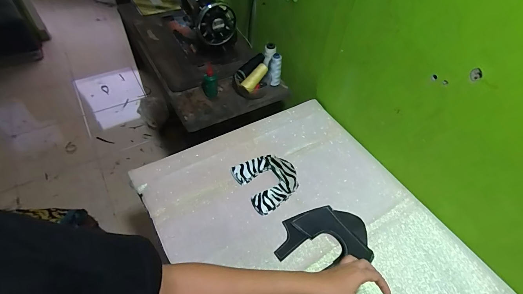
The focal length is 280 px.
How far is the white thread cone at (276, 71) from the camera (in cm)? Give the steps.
Opposite edges: (276, 53), (274, 86)
True size ≈ 11.4 cm
Apparent size = sqrt((276 - 274)^2 + (86 - 53)^2) = 33 px
Distance from the camera = focal length * true size / apparent size = 280 * 11.4 / 33 = 96.7 cm
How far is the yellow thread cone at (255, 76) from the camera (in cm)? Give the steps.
Opposite edges: (245, 89), (267, 66)
True size ≈ 10.6 cm
Apparent size = sqrt((267 - 245)^2 + (89 - 66)^2) = 32 px
Distance from the camera = focal length * true size / apparent size = 280 * 10.6 / 32 = 92.8 cm
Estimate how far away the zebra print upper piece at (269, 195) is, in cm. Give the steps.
Opposite edges: (243, 162), (274, 210)
True size ≈ 15.1 cm
Apparent size = sqrt((274 - 243)^2 + (210 - 162)^2) = 57 px
Distance from the camera = focal length * true size / apparent size = 280 * 15.1 / 57 = 74.2 cm
